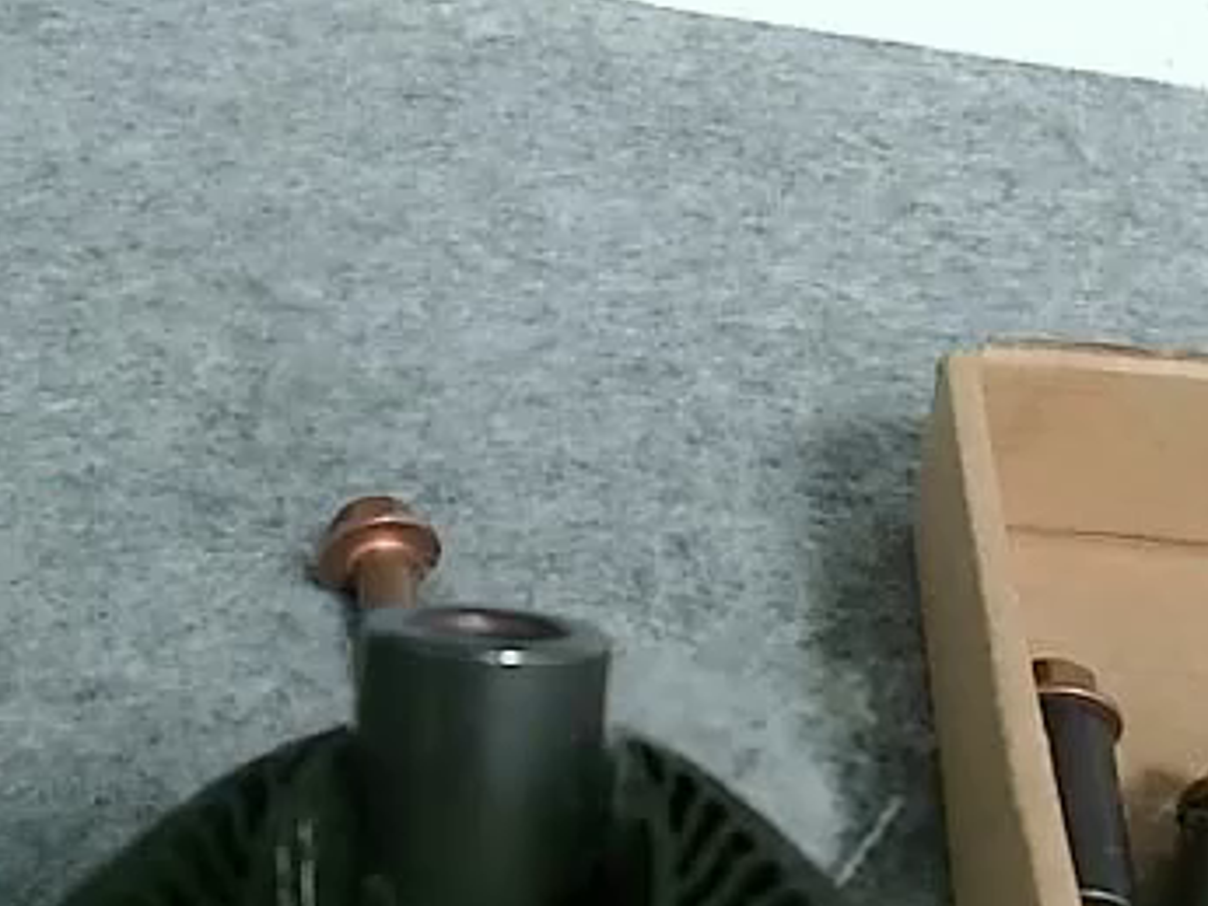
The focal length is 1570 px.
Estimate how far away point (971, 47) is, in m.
0.431
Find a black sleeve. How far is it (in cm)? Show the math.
Position in the image: (477, 718)
Endpoints: (287, 855), (594, 883)
Size in pixels = √((594 - 287)² + (883 - 855)²) = 308 px
Actual size ≈ 2.4 cm
Distance from the camera = focal length × actual size / size in pixels = 1570 × 2.4 / 308 = 12.2 cm
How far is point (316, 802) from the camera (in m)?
0.116
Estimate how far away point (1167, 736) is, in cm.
25.6
